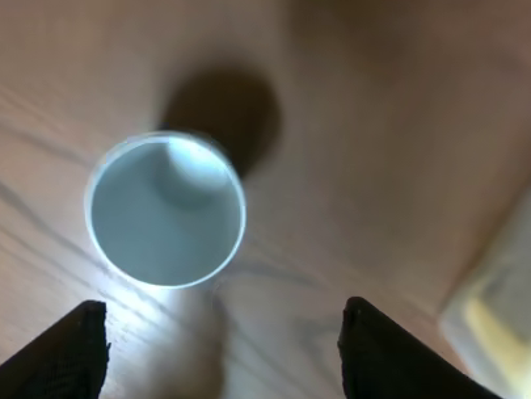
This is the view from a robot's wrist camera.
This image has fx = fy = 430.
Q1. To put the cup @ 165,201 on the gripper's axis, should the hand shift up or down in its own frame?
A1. It's down.

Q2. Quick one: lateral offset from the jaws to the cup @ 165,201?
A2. It's 32 mm to the left.

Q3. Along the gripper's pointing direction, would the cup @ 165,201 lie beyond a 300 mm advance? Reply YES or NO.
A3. NO

